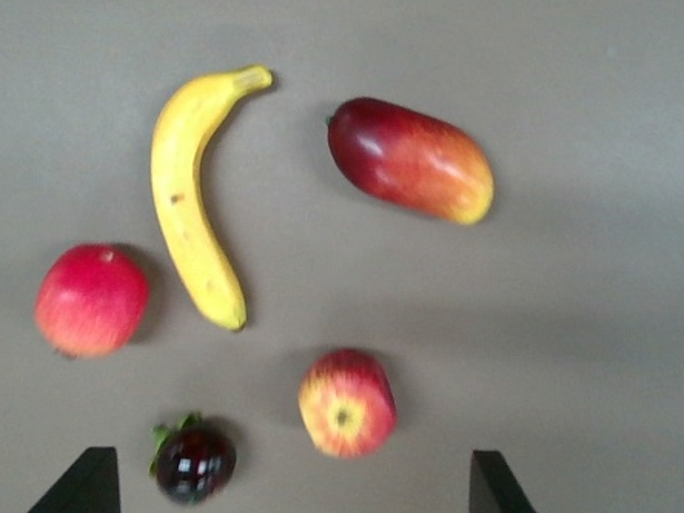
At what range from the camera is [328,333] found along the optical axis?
1.520 ft

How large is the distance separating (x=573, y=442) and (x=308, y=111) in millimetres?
326

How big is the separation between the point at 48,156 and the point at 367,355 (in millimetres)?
286

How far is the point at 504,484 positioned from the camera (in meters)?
0.13

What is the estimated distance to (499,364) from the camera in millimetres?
461

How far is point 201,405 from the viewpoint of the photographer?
0.48 metres

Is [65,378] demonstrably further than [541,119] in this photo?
Yes

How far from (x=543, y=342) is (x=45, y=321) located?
360mm

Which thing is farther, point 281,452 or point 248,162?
point 281,452

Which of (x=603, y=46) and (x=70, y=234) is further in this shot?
(x=70, y=234)

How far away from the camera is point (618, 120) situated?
1.409 feet

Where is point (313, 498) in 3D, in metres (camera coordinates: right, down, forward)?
(-0.023, 0.197, 0.484)

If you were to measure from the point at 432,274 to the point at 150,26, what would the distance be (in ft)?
0.91

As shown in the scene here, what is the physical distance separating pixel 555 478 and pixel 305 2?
41.0 cm

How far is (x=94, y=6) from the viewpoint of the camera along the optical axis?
1.419 ft

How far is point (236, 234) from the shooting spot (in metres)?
0.46

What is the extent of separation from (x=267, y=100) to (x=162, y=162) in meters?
0.09

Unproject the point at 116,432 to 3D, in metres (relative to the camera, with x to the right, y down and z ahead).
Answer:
(-0.185, 0.143, 0.483)

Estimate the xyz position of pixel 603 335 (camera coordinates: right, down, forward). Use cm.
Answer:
(19.7, 5.9, 45.3)

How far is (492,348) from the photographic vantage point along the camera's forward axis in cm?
45.9

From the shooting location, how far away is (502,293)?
0.45 m
